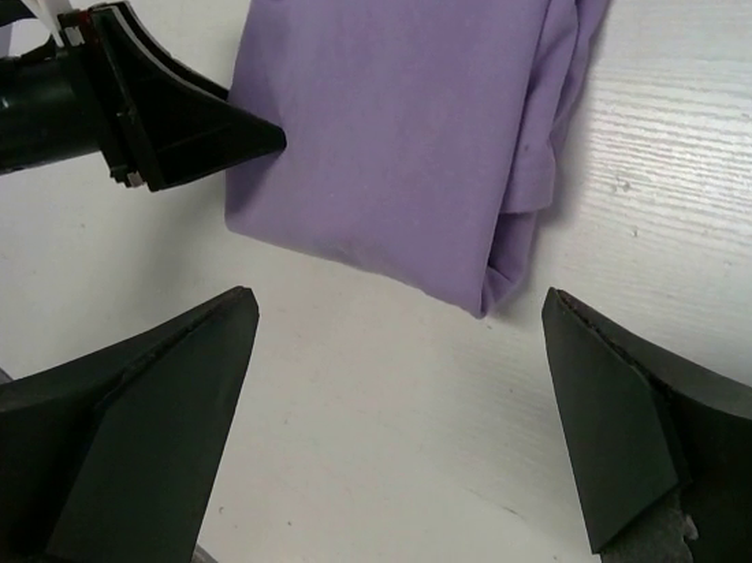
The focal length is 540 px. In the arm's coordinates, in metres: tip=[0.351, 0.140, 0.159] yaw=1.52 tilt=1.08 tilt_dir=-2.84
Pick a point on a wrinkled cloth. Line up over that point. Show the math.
Wrinkled cloth: at (416, 40)
Going straight down, the gripper lands at: (568, 297)
Error right in the picture ~ -0.069 m
Error up in the picture ~ 0.138 m
Picture right, in the arm's axes = (cos(yaw), sin(yaw)) = (cos(1.52), sin(1.52)) = (0.051, 0.999)
Picture up, in the arm's axes = (-sin(yaw), cos(yaw)) = (-0.999, 0.051)
Move = error right * picture right + error up * picture up = -0.069 * (0.051, 0.999) + 0.138 * (-0.999, 0.051) = (-0.141, -0.062) m
Target = tip + move = (0.351, 0.140) + (-0.141, -0.062) = (0.210, 0.078) m
Length of the move = sqrt((-0.141)**2 + (-0.062)**2) = 0.154 m
Lined up before moving (within 0.02 m)? 0.154 >= 0.02, so no
